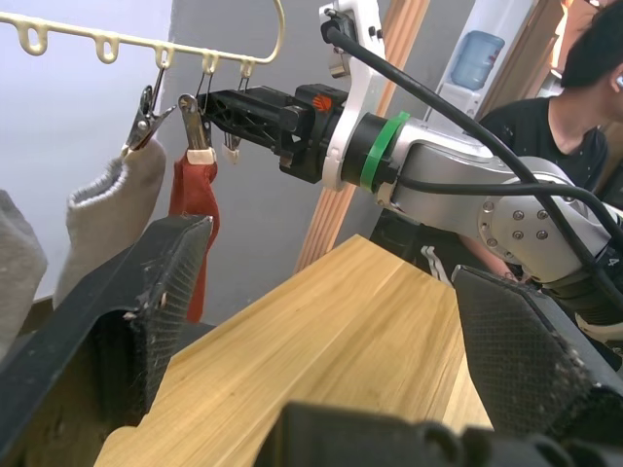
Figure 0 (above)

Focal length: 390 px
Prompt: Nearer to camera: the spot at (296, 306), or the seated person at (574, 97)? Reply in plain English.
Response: Weighing the spot at (296, 306) against the seated person at (574, 97) for camera distance, the nearer is the spot at (296, 306).

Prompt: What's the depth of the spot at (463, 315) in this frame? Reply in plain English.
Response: The distance between the lens and the spot at (463, 315) is 10.3 centimetres.

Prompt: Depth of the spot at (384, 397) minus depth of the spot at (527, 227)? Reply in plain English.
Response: The range offset of the spot at (384, 397) beyond the spot at (527, 227) is 17.8 centimetres.

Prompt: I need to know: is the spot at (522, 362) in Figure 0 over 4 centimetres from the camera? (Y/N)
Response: Y.

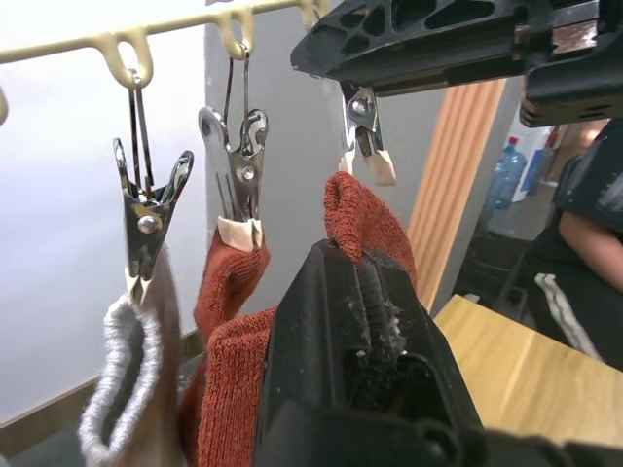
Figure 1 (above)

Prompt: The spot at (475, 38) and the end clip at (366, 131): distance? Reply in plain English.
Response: The distance separating the spot at (475, 38) and the end clip at (366, 131) is roughly 4.4 centimetres.

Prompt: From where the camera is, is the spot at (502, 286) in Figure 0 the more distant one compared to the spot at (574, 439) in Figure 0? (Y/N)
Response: Y.

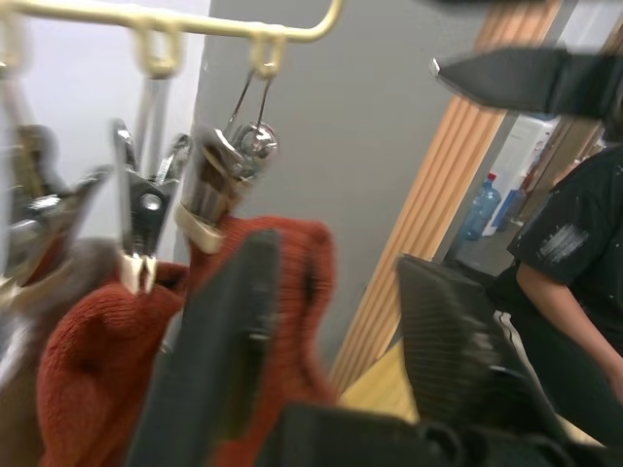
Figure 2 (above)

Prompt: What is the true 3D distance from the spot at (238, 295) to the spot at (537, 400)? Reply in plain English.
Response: From the spot at (238, 295) to the spot at (537, 400) it is 5.4 centimetres.

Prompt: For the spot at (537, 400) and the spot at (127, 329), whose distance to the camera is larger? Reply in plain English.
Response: Of the pair the spot at (537, 400) and the spot at (127, 329), the one farther out is the spot at (127, 329).

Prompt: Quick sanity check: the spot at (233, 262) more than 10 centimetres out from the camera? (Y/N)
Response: N.

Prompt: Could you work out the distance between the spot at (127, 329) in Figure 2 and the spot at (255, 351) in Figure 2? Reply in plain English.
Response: Between the spot at (127, 329) in Figure 2 and the spot at (255, 351) in Figure 2, the distance is 6.8 centimetres.

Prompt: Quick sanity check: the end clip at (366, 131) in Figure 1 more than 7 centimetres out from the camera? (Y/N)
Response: Y.

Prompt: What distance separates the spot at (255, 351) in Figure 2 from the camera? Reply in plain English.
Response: The camera is separated from the spot at (255, 351) in Figure 2 by 6.7 centimetres.

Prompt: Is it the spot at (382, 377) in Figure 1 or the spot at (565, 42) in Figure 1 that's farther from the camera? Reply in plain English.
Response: Of the spot at (382, 377) in Figure 1 and the spot at (565, 42) in Figure 1, the more remote from the camera is the spot at (565, 42) in Figure 1.

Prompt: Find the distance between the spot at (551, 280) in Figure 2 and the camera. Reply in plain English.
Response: The z-distance from the camera to the spot at (551, 280) in Figure 2 is 81.5 centimetres.

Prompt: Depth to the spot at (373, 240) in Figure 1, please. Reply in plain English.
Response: The camera is separated from the spot at (373, 240) in Figure 1 by 10.4 centimetres.

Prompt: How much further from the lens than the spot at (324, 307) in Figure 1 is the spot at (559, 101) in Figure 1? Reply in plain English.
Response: Taking the spot at (324, 307) in Figure 1 as the reference, the spot at (559, 101) in Figure 1 is farther away by 2.6 centimetres.

